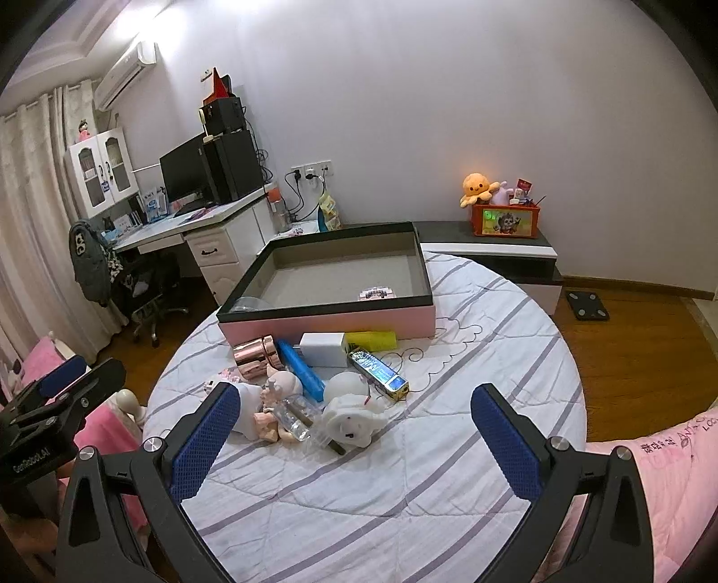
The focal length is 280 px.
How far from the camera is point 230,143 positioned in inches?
44.68

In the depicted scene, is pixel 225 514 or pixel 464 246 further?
pixel 464 246

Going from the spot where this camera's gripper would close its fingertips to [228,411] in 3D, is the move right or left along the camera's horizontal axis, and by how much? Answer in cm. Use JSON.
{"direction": "left", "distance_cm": 5.0}

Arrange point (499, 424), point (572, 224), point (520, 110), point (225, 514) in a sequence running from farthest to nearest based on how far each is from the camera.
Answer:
point (572, 224)
point (520, 110)
point (225, 514)
point (499, 424)

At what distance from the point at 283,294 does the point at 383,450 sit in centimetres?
30.7

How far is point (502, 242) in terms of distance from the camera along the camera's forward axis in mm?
1104

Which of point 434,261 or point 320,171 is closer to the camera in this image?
point 434,261

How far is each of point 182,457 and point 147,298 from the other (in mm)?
2008

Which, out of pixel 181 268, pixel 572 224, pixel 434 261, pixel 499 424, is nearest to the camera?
pixel 499 424

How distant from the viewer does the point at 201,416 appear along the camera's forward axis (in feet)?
0.26

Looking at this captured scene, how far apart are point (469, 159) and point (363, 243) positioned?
3.461 ft

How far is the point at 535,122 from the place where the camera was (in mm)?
909

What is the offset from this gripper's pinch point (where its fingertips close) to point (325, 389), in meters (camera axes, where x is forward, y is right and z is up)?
(0.122, -0.027, -0.041)

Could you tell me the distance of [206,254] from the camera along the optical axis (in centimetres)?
124.6

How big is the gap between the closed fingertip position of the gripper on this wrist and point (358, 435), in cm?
11.5

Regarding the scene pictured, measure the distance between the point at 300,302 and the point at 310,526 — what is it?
0.32m

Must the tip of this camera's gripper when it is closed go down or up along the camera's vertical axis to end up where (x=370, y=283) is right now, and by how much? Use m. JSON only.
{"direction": "up", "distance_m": 0.074}

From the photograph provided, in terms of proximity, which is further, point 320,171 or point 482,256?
point 320,171

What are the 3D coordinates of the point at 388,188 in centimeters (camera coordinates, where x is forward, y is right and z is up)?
(136.7, 18.7, 63.3)

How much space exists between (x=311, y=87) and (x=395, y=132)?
516 mm

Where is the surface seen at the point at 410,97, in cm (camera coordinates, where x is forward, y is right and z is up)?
(103.3, 27.4, 101.7)

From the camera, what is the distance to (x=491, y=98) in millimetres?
917

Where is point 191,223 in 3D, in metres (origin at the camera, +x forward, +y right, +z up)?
(1.158, -0.801, 0.418)

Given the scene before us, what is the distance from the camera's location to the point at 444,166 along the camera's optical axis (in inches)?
47.79

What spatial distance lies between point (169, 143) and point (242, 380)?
2.12 metres

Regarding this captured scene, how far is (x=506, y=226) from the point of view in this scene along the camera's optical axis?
1105 mm

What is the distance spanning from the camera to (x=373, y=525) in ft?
0.54
